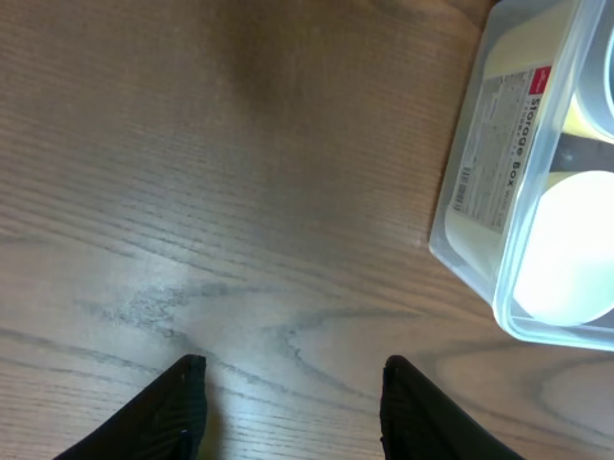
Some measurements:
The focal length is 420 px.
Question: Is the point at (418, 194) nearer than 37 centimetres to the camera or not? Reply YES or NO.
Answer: YES

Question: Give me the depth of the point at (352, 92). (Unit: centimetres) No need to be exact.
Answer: About 26 centimetres

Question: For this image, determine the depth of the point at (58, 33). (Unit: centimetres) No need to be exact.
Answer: About 22 centimetres

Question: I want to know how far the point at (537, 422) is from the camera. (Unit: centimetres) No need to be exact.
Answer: About 35 centimetres

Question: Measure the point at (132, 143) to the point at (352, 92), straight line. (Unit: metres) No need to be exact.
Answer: About 0.13 metres

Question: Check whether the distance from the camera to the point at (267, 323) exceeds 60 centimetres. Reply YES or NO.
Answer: NO

